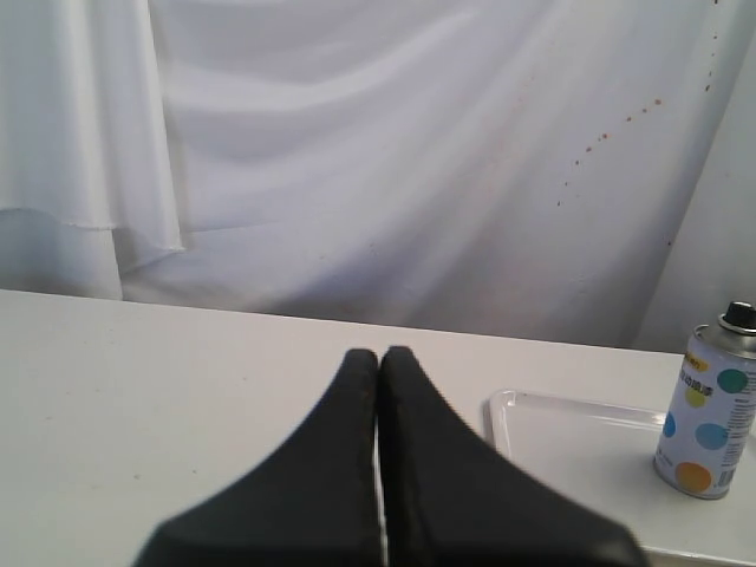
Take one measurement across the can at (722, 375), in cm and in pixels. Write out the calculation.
Physical span ≈ 17.6 cm
Opposite edges: (687, 493), (744, 303)
Span in the image = sqrt((744 - 687)^2 + (493 - 303)^2) = 198 px
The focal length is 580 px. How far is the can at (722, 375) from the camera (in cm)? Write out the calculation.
Distance = focal length * physical span / span in the image = 580 * 17.6 / 198 = 51.6 cm
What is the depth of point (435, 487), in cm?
6.7
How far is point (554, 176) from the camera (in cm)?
93.8
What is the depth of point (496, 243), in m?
0.975
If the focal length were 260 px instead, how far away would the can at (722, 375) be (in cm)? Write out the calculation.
Distance = focal length * physical span / span in the image = 260 * 17.6 / 198 = 23.1 cm
